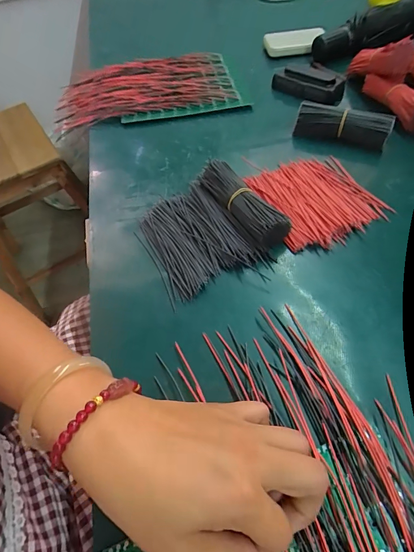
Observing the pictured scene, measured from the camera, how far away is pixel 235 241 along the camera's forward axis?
1.137ft

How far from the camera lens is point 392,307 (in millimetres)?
304

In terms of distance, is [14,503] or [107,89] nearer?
[14,503]

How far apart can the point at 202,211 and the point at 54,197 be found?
124.1cm

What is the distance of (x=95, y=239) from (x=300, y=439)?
10.97 inches

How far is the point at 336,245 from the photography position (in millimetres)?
349

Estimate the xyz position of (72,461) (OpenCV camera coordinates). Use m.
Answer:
(-0.069, 0.095, 0.177)

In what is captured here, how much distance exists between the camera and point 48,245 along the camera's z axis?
1.380 metres

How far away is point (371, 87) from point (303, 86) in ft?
0.302

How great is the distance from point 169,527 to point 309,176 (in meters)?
0.362

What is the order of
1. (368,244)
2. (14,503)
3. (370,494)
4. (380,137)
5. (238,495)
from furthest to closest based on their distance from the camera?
(380,137) → (368,244) → (14,503) → (370,494) → (238,495)

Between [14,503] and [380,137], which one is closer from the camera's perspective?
[14,503]

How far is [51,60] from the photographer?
127.1cm

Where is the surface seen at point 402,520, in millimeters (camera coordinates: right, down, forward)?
(117, 146, 208)

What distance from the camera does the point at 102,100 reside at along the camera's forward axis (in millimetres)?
557

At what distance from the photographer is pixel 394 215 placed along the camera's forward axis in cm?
37.0

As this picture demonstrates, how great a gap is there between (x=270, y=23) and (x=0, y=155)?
773 mm

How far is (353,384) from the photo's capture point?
0.268 m

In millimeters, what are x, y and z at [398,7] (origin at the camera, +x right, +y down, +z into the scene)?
(303, -425, 548)

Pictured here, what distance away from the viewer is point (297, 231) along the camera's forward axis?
0.349m

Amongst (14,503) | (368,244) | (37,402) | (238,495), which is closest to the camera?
(238,495)

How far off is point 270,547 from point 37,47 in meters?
1.569

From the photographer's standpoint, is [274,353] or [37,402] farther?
[274,353]
